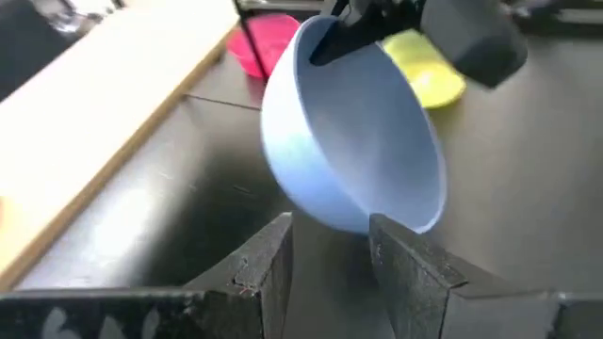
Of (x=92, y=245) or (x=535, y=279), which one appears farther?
(x=92, y=245)

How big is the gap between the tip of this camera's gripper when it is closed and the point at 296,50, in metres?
0.111

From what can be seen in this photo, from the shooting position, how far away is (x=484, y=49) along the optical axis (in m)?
0.133

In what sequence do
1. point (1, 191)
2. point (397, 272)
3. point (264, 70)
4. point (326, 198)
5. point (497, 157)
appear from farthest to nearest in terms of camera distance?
point (264, 70) > point (497, 157) > point (1, 191) > point (326, 198) > point (397, 272)

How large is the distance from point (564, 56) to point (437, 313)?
484mm

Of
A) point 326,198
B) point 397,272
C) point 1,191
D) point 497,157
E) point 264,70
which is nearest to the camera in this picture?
point 397,272

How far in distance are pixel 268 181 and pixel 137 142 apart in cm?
15.9

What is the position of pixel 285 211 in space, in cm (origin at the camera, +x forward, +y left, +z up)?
(34.7, 2.1, -4.4)

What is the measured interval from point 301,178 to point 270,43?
44.1cm

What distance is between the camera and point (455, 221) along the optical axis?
11.76 inches

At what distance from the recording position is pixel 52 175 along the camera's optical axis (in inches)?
9.51

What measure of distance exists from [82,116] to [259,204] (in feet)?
0.638

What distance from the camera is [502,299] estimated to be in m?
0.044

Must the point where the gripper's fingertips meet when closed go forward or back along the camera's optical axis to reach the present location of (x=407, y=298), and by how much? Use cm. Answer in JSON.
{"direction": "back", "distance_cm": 3.4}

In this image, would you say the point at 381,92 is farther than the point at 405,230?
Yes

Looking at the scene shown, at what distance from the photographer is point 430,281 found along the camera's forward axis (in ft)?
0.211

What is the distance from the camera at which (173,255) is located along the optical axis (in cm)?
34.5

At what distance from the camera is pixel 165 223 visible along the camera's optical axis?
14.71 inches

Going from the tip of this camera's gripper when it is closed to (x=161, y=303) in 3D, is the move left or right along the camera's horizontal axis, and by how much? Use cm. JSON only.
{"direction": "left", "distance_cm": 2.7}

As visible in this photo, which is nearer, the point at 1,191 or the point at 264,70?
the point at 1,191

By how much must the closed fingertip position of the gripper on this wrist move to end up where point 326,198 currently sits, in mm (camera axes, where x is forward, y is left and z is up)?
(64, -3, 4)

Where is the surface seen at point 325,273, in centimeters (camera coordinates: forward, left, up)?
(29.8, -2.1, -9.9)

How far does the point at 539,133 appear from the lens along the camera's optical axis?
0.335m

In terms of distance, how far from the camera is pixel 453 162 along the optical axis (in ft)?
1.104

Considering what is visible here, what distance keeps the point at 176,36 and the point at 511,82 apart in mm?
407

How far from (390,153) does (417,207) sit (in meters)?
0.057

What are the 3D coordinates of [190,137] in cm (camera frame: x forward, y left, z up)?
(45.4, 16.9, 5.3)
